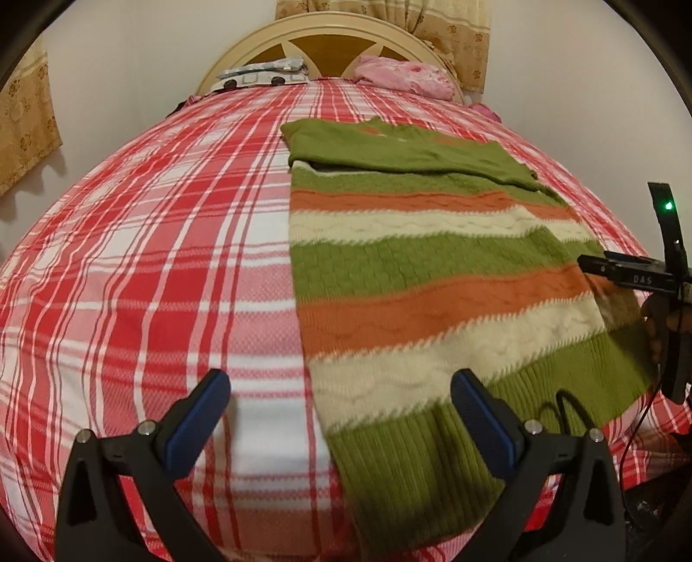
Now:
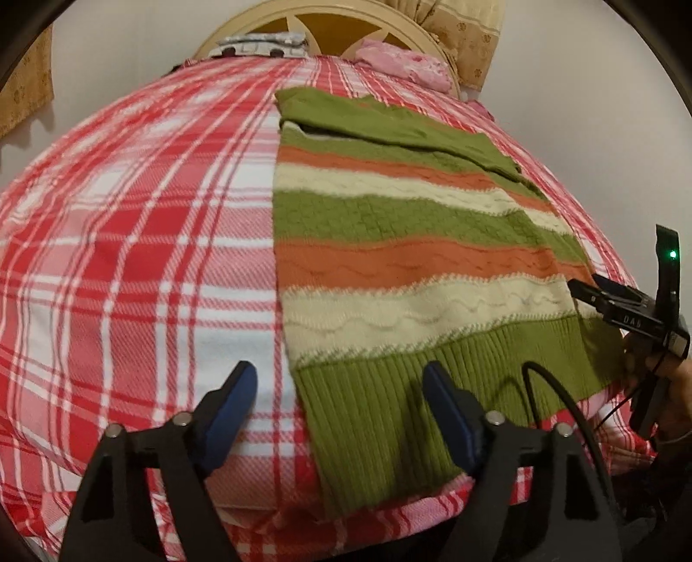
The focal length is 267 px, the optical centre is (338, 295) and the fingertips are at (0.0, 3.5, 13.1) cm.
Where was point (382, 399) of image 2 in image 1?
[414, 456]
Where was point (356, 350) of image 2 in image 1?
[386, 412]
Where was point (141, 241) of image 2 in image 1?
[162, 308]
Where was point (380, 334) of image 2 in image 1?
[410, 392]
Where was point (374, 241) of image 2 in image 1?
[398, 291]
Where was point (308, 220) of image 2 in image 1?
[328, 276]
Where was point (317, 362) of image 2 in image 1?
[349, 429]
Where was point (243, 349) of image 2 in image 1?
[275, 417]
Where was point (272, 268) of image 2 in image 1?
[296, 332]
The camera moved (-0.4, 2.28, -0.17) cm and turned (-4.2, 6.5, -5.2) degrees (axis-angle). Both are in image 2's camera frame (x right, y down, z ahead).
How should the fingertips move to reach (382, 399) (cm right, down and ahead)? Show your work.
Same point in image 1: (414, 456)
Lens distortion: too large to triangulate
Depth ~ 12.0 cm
Right of the camera ~ 2.1 cm
Down from the camera ~ 5.0 cm
From the fingertips = (right, down, depth) - fingertips = (2.1, 5.0, 12.0) - (0.0, 3.5, 13.1) = (2.1, 1.5, -1.1) cm
Would closing now pinch that exact spot? maybe
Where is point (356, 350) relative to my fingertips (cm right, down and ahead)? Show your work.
Same point in image 1: (386, 412)
Lens distortion: too large to triangulate
Depth ~ 12.9 cm
Right of the camera = (x - centre x) * depth / focal length = (356 - 338) * 12.9 / 267 = 0.9 cm
Down from the camera = (y - centre y) * depth / focal length = (350 - 295) * 12.9 / 267 = 2.7 cm
From the fingertips = (right, down, depth) - fingertips = (0.9, 2.7, 12.9) - (0.0, 3.5, 13.1) = (0.9, -0.8, -0.2) cm
Would closing now pinch that exact spot? yes
